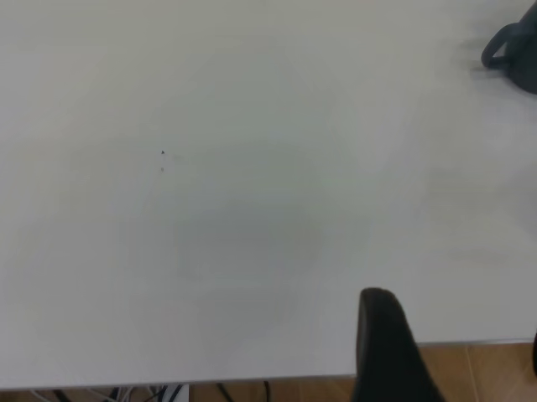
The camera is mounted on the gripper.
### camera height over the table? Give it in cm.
46.8

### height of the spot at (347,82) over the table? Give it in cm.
0.0

